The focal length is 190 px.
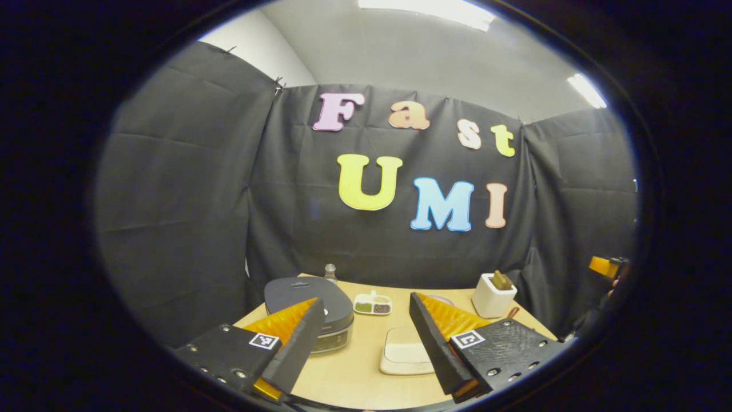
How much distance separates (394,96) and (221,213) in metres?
1.28

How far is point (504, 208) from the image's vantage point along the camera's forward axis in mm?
954

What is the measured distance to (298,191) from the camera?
3.116ft

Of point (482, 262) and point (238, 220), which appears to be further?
point (482, 262)

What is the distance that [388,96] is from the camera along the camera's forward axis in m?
0.96

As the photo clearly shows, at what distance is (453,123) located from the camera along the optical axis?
955mm

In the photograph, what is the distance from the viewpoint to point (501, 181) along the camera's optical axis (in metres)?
0.95

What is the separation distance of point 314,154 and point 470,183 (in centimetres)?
92.8

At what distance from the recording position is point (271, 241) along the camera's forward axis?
927 mm

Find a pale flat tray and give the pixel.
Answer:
(403, 357)

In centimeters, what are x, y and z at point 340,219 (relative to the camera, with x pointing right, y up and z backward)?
(-14.4, -5.0, -95.4)

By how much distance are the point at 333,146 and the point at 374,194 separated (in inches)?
15.28

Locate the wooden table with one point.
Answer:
[354, 377]

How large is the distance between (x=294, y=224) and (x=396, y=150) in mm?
724

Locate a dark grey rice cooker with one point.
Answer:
(303, 297)

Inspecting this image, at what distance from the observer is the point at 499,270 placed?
95.8 cm

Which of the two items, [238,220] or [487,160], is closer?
[238,220]

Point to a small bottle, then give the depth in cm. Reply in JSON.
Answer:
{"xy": [330, 272], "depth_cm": 68.7}

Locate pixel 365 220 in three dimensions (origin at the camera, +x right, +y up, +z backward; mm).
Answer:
(-11, -53, -956)

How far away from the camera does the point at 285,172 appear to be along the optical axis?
933mm
